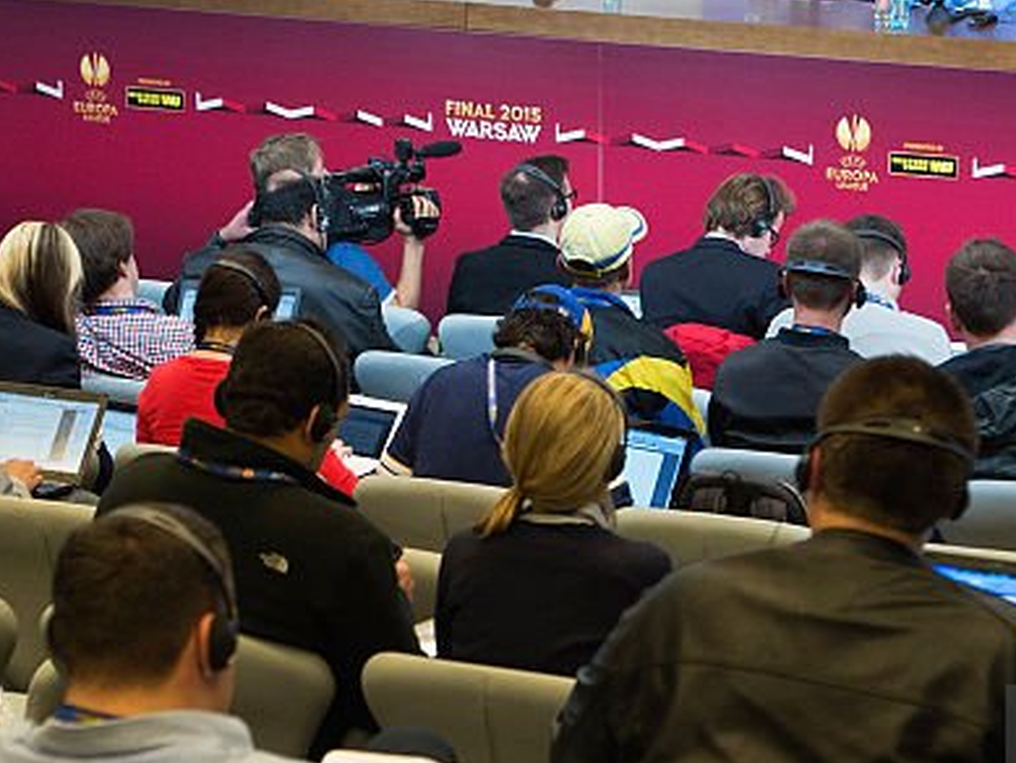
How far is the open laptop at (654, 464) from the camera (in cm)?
525.0
